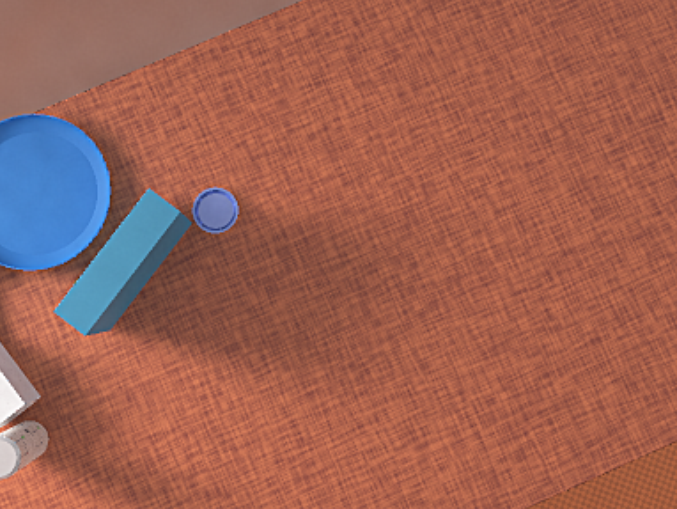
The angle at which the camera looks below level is 84°.
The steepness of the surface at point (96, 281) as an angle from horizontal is 0°.
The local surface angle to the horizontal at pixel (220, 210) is 0°.
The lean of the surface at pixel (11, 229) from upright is 90°.
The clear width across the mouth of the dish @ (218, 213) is 2.3 in.
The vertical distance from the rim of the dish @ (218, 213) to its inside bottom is 0.4 in.
